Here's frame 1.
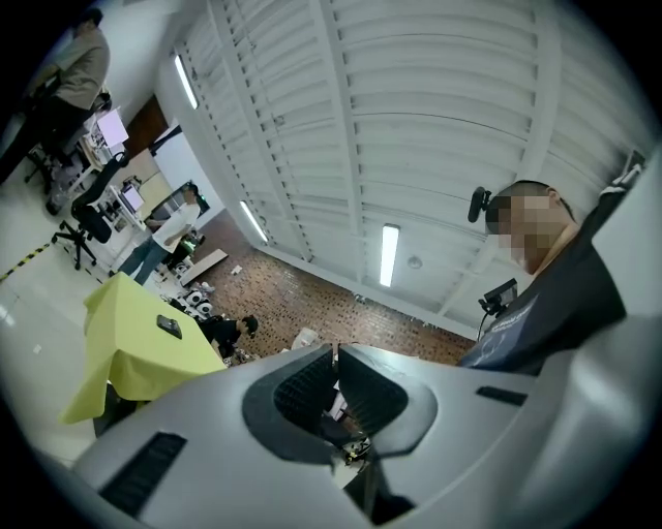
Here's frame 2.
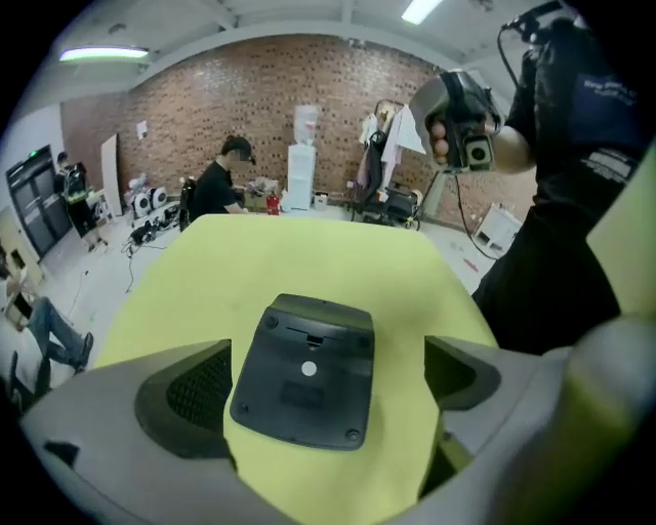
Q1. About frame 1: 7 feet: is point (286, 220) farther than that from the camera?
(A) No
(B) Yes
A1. (B) Yes

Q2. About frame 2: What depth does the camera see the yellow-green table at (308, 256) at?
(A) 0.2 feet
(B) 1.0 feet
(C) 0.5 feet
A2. (B) 1.0 feet

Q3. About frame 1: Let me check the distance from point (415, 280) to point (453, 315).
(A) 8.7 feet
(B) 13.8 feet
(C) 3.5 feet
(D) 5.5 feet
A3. (C) 3.5 feet

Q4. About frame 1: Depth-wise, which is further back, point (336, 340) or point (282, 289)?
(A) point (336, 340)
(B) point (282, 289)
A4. (B) point (282, 289)

